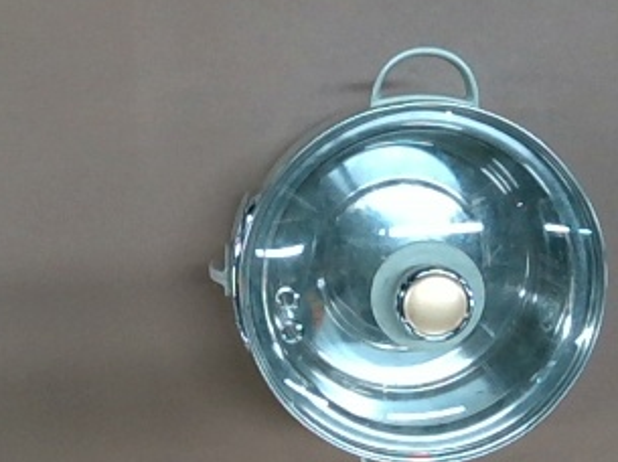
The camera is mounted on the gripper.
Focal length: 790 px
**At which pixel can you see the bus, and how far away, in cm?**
can't see any bus

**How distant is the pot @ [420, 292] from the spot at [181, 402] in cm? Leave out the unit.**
27.7

